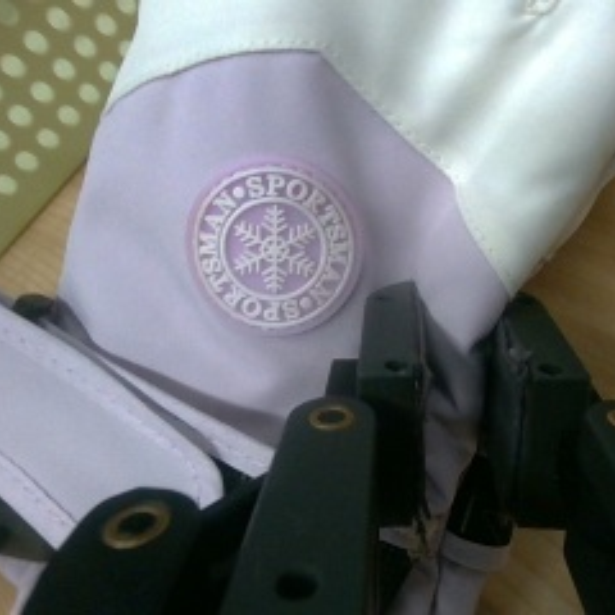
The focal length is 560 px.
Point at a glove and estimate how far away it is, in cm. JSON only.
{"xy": [352, 147], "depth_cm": 9.3}
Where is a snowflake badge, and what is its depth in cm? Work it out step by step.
Position in the image: (275, 257)
Edges: (275, 165), (275, 331)
Span in pixels = 331 - 165 = 166 px
Physical span ~ 2.8 cm
Depth = focal length * physical span / span in pixels = 560 * 2.8 / 166 = 9.4 cm
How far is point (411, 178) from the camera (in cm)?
9.5
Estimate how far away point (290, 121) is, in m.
0.090
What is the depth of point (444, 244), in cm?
9.5
